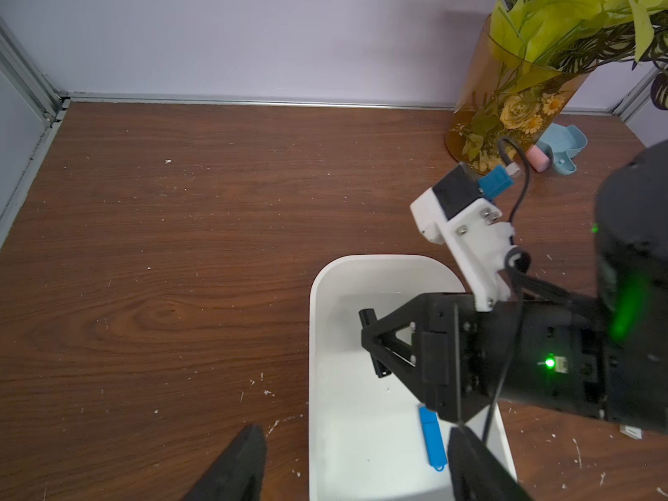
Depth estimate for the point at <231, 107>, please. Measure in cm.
52.8
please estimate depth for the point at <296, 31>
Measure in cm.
47.6
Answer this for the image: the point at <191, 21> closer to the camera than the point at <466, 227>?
no
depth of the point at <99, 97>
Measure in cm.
51.6
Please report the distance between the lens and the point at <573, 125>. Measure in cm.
59.5
